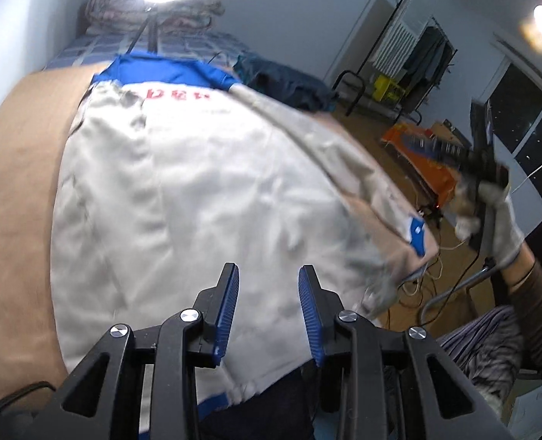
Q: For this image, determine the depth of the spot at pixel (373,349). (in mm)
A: Roughly 59 millimetres
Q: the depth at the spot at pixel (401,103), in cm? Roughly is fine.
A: Roughly 216 centimetres
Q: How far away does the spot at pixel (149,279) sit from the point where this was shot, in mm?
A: Roughly 196 millimetres
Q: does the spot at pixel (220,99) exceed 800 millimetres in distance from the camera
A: Nope
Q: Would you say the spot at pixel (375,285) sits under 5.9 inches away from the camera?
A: Nope
